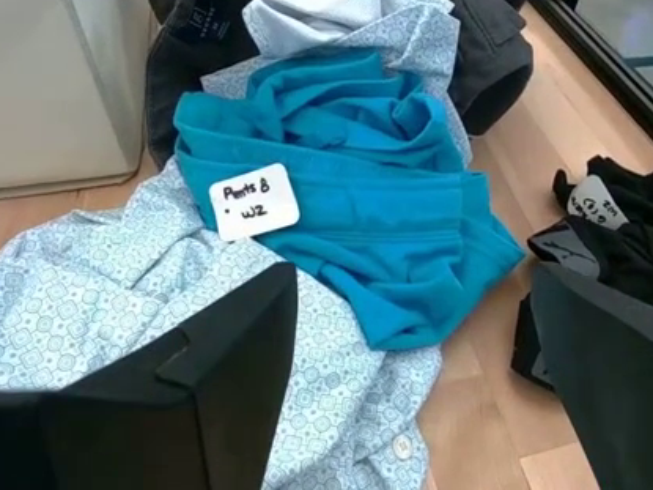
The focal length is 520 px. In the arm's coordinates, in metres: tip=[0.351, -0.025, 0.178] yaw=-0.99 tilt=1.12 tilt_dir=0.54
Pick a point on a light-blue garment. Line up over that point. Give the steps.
Light-blue garment: pixel (92, 284)
Spot straight below the gripper: below the picture
Offset right in the picture ≈ -0.135 m
Offset up in the picture ≈ 0.085 m
Picture right, in the arm's axes = (cos(yaw), sin(yaw)) = (cos(-0.99), sin(-0.99)) = (0.549, -0.836)
Picture up, in the arm's axes = (-sin(yaw), cos(yaw)) = (0.836, 0.549)
Move = offset right * picture right + offset up * picture up = -0.135 * (0.549, -0.836) + 0.085 * (0.836, 0.549) = (-0.003, 0.160) m
New position = tip + move = (0.351, -0.025) + (-0.003, 0.160) = (0.348, 0.135) m
Distance to move = sqrt((-0.003)^2 + 0.160^2) = 0.160 m
Lined up already (within 0.02 m)? 0.160 >= 0.02, so no
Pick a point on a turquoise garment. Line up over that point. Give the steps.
Turquoise garment: pixel (398, 238)
Spot straight below the gripper: below the picture
Offset right in the picture ≈ 0.018 m
Offset up in the picture ≈ 0.120 m
Picture right, in the arm's axes = (cos(yaw), sin(yaw)) = (cos(-0.99), sin(-0.99)) = (0.549, -0.836)
Picture up, in the arm's axes = (-sin(yaw), cos(yaw)) = (0.836, 0.549)
Move = offset right * picture right + offset up * picture up = 0.018 * (0.549, -0.836) + 0.120 * (0.836, 0.549) = (0.110, 0.051) m
New position = tip + move = (0.351, -0.025) + (0.110, 0.051) = (0.461, 0.026) m
Distance to move = sqrt(0.110^2 + 0.051^2) = 0.121 m
Lined up already (within 0.02 m)? 0.121 >= 0.02, so no
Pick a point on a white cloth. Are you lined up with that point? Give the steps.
White cloth: pixel (386, 14)
Spot straight below the gripper: below the picture
Offset right in the picture ≈ 0.005 m
Offset up in the picture ≈ 0.217 m
Picture right, in the arm's axes = (cos(yaw), sin(yaw)) = (cos(-0.99), sin(-0.99)) = (0.549, -0.836)
Picture up, in the arm's axes = (-sin(yaw), cos(yaw)) = (0.836, 0.549)
Move = offset right * picture right + offset up * picture up = 0.005 * (0.549, -0.836) + 0.217 * (0.836, 0.549) = (0.184, 0.115) m
New position = tip + move = (0.351, -0.025) + (0.184, 0.115) = (0.535, 0.090) m
Distance to move = sqrt(0.184^2 + 0.115^2) = 0.217 m
Lined up (within 0.02 m)? 0.217 >= 0.02, so no
